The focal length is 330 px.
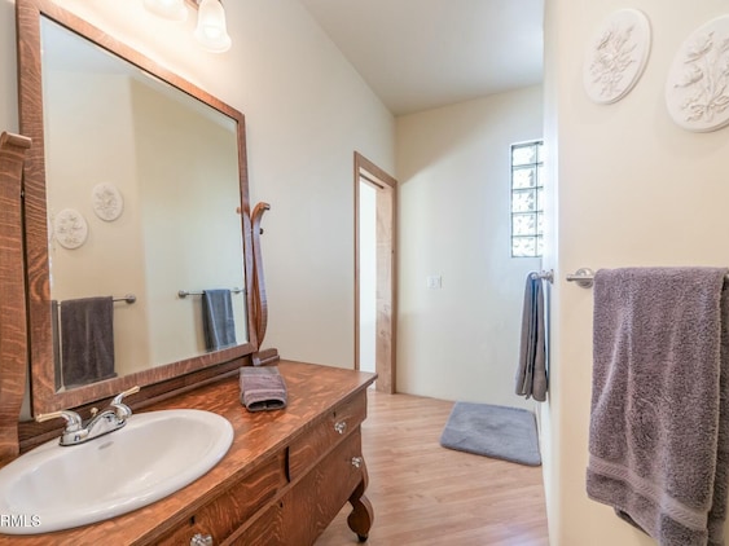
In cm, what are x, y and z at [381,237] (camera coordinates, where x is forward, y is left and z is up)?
(329, -17, 36)

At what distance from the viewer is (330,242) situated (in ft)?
6.87

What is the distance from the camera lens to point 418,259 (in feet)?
10.5

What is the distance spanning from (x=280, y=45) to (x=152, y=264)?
1307 mm

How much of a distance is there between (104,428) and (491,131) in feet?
10.3

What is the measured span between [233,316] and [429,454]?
1.64m

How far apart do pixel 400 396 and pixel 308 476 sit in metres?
2.32

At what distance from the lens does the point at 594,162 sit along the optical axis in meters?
1.01

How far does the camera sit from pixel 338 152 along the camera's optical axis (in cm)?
222

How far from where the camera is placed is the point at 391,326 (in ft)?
10.6

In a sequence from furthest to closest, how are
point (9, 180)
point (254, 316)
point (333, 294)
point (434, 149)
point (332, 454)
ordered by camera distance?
point (434, 149) > point (333, 294) > point (254, 316) > point (332, 454) > point (9, 180)

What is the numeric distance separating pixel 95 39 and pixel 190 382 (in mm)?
1063

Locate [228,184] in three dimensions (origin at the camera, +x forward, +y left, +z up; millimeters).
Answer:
(1352, 561, 366)

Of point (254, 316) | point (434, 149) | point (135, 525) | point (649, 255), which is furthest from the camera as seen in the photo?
point (434, 149)

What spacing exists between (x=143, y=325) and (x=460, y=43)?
95.1 inches

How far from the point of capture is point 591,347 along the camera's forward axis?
1.03 metres

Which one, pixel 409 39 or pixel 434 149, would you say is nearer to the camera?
pixel 409 39

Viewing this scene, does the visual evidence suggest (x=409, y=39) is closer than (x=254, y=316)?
No

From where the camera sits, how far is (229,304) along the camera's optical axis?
133 cm

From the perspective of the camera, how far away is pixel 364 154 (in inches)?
102

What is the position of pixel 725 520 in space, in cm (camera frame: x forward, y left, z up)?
(78, -85, -58)

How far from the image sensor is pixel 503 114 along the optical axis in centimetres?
282

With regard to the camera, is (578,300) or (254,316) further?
(254,316)
